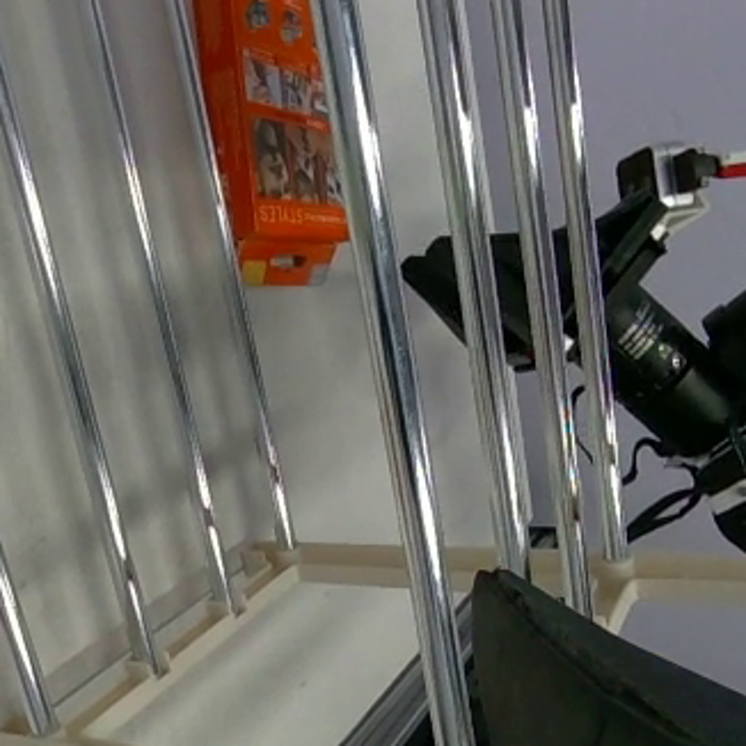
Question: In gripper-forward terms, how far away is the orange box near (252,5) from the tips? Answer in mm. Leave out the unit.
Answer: 385

